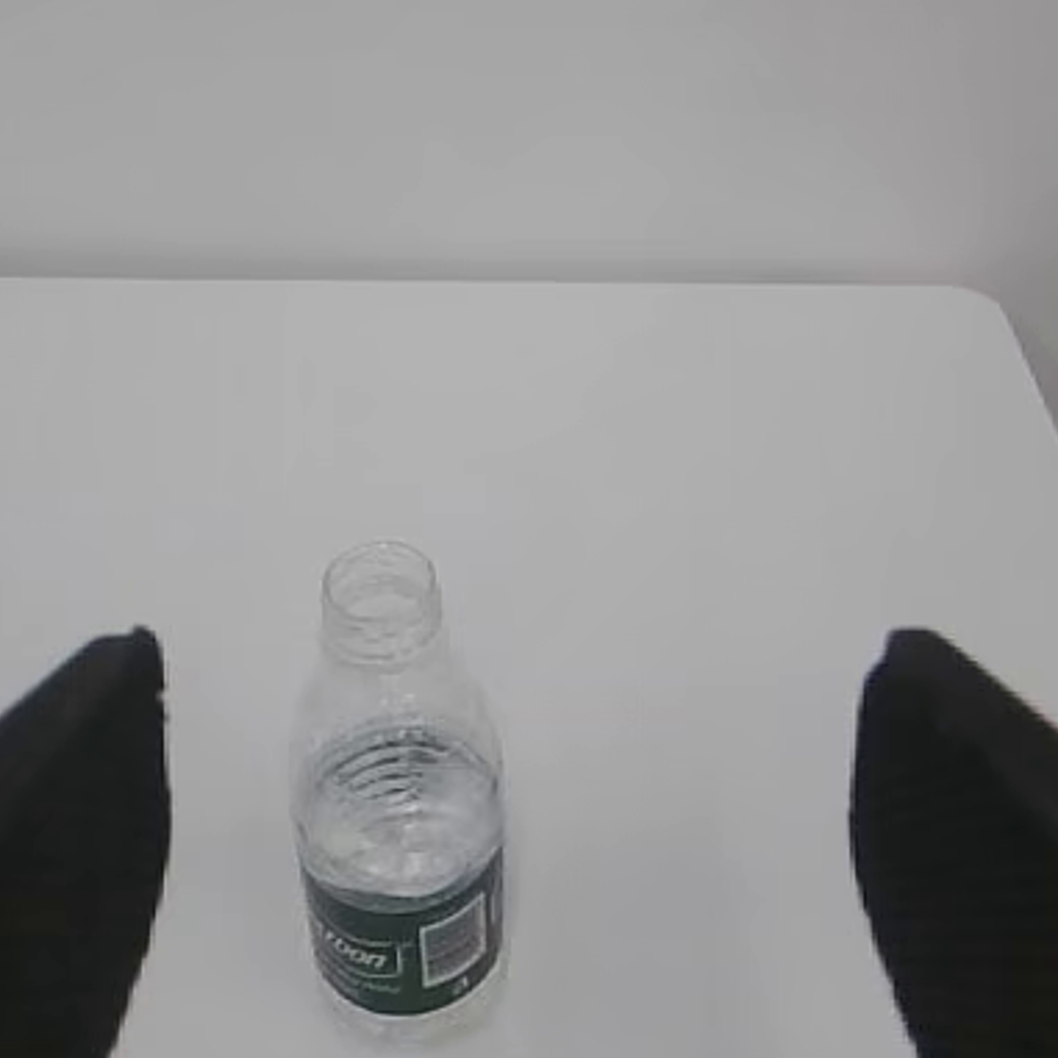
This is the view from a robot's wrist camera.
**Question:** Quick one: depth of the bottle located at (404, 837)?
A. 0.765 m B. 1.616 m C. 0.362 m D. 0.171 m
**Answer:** C

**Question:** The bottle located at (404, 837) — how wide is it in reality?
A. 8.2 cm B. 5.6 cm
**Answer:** B

